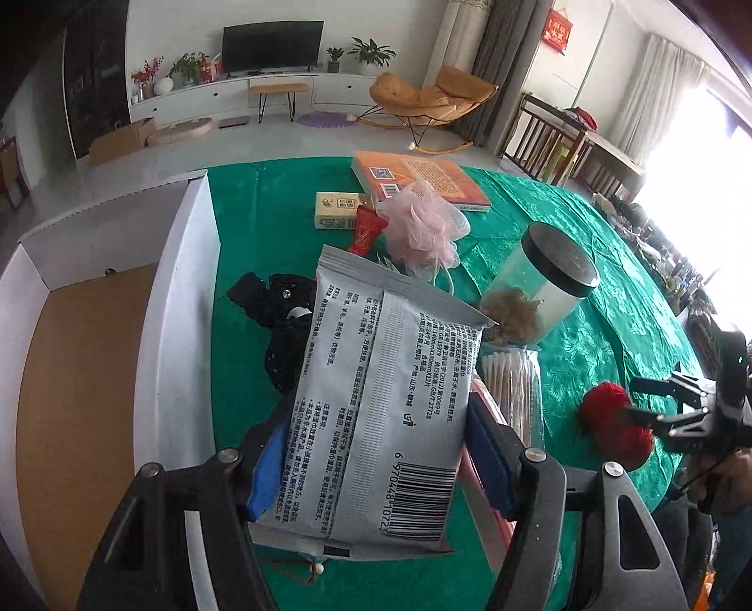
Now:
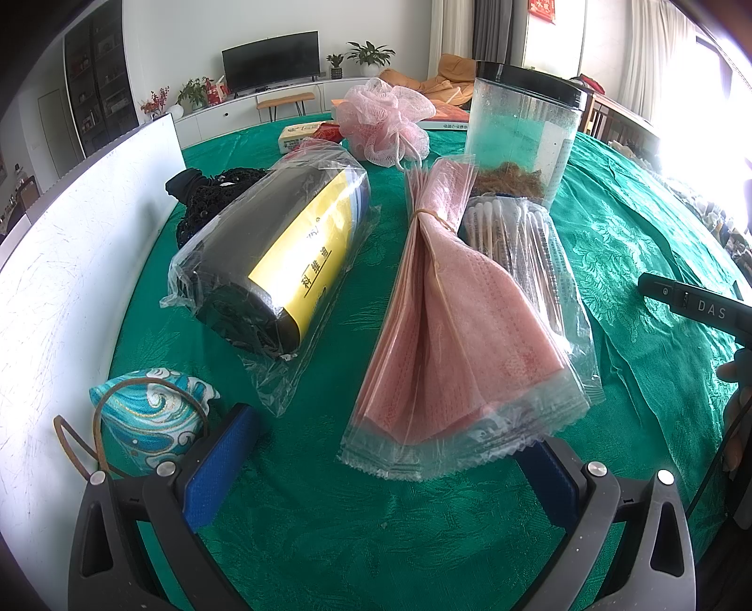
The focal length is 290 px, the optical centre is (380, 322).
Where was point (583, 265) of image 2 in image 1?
[551, 389]
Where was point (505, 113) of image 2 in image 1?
[536, 293]
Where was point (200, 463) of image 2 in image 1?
on the gripper
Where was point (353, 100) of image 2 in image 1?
[407, 218]
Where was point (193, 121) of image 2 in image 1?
[182, 97]
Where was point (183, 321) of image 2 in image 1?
hidden
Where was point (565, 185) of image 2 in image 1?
hidden
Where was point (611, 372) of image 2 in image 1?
hidden
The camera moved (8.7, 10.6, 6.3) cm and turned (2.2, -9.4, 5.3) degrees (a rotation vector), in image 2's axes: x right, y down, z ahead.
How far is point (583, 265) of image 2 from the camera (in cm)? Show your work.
Match in image 1: (551, 389)
Lens distortion: too large to triangulate
Depth by eye ≈ 17.4 cm
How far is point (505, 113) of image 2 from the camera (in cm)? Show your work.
Match in image 1: (536, 293)
Lens distortion: too large to triangulate
Depth by eye ≈ 14.0 cm
